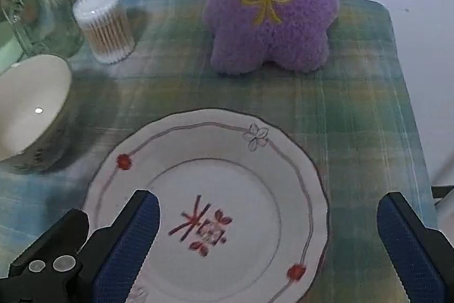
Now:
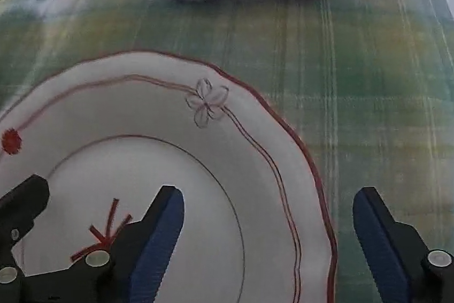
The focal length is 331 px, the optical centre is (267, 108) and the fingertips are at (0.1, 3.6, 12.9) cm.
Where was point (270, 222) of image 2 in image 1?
[294, 197]
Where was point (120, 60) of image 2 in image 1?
[198, 113]
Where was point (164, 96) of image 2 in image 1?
[229, 134]
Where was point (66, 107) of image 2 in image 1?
[162, 141]
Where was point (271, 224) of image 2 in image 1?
[295, 197]
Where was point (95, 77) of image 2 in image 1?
[183, 123]
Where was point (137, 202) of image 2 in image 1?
[213, 195]
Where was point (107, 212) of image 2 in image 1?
[193, 203]
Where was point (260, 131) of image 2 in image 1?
[289, 152]
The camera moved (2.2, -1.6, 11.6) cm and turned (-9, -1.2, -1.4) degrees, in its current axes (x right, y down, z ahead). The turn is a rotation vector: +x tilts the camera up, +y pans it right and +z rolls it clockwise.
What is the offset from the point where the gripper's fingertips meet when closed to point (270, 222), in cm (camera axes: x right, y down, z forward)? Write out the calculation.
In image 1: (294, 197)
Lens distortion: small
Corrected for the turn = (294, 197) rotated by (9, 1.2, 1.4) degrees = (299, 144)
Parallax in y = 144 - 222 = -78 px
Pixels from centre = 144 - 108 = 36 px
Depth = (focal length * move down - pixels from centre * move ahead) / parallax = (331 * (-1.6) - 36 * 11.6) / (-78) = (-529.6 - 417.6) / (-78) = -947.2 / (-78) = 12.1 cm
Right of the camera ≈ 0.1 cm
Down from the camera ≈ 4.4 cm
From the fingertips = (right, down, depth) - fingertips = (0.1, 4.4, 12.1) - (0.1, 3.6, 12.9) = (0.0, 0.8, -0.8) cm
Would the fingertips close on that exact spot? yes
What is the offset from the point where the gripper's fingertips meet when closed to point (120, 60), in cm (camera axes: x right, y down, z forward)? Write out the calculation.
In image 1: (198, 113)
Lens distortion: too large to triangulate
Depth ≈ 14.4 cm
Right of the camera ≈ -7.0 cm
Down from the camera ≈ -2.3 cm
From the fingertips = (right, down, depth) - fingertips = (-7.0, -2.3, 14.4) - (0.1, 3.6, 12.9) = (-7.1, -5.9, 1.5) cm
Would the fingertips close on that exact spot? no
